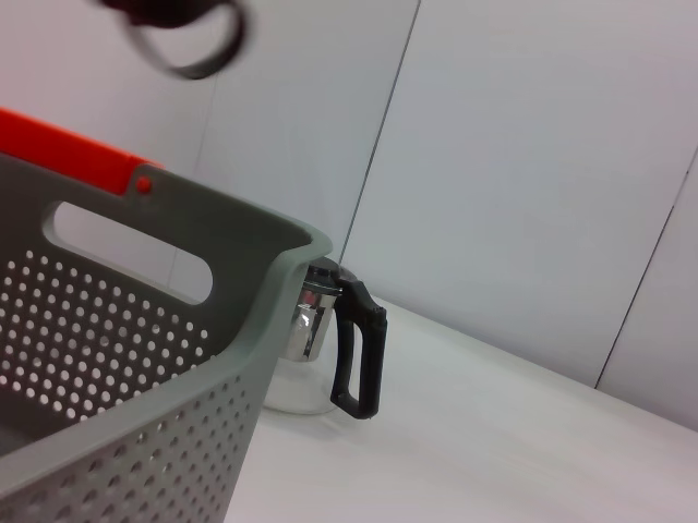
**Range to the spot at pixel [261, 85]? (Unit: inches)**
25.4

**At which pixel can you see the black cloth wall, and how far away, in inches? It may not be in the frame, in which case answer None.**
None

